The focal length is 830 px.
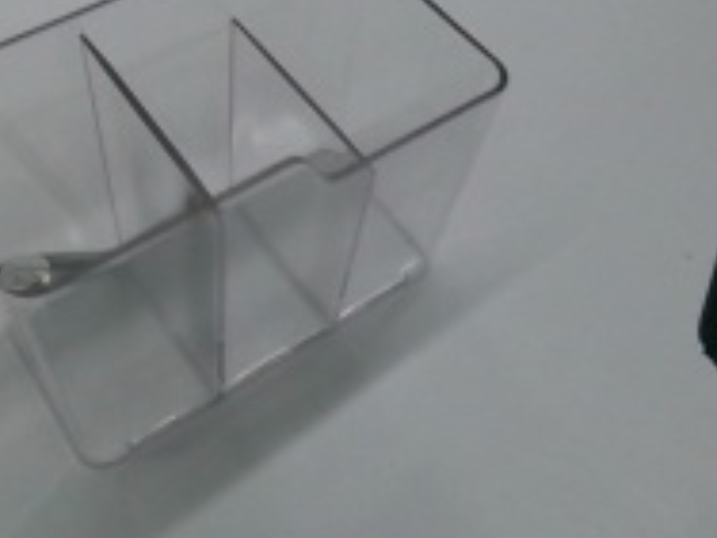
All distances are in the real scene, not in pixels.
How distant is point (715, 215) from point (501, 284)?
85 millimetres

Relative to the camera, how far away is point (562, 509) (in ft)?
0.789

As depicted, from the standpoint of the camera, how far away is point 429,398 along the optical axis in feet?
0.827

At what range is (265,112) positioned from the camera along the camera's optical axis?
0.226 m

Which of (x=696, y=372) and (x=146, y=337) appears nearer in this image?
(x=146, y=337)

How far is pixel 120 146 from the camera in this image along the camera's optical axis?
198mm

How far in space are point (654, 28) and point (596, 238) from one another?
0.112 metres

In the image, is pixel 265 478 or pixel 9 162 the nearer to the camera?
pixel 9 162

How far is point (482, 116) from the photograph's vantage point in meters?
0.205

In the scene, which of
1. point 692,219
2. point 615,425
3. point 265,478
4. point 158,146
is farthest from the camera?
point 692,219

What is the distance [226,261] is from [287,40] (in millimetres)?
82

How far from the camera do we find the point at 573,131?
317 millimetres

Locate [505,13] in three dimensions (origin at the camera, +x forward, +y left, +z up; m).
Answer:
(0.345, -0.059, 0.104)

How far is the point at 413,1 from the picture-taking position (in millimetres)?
215

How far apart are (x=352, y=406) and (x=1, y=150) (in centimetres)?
12.3

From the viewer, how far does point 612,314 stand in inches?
10.88

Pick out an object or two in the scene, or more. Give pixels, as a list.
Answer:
- clear organiser box (207, 169)

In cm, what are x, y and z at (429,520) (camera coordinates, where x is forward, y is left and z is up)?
(23.3, -1.9, -6.9)
